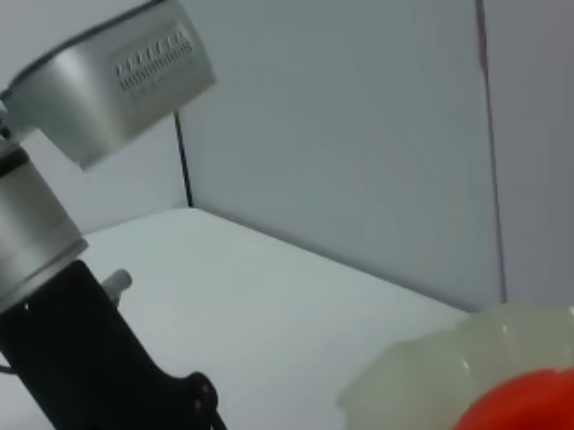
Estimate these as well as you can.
Prompt: Check if the spot at pixel (269, 166) is closer to camera than the spot at pixel (300, 388).
Response: no

Prompt: From this vantage point, how far off is the spot at pixel (51, 215)? A rough figure will do. Answer in a sentence.
Response: The distance between the lens and the spot at pixel (51, 215) is 0.41 metres.

Prompt: Depth to the spot at pixel (192, 401), please. A rough figure will do. Answer in a sentence.
Response: The z-distance from the camera to the spot at pixel (192, 401) is 0.43 metres.

Prompt: Tell me the distance from the viewpoint to the spot at pixel (571, 397). A rough figure will do. Answer in a sentence.
Response: Looking through the camera, the spot at pixel (571, 397) is about 0.50 metres away.

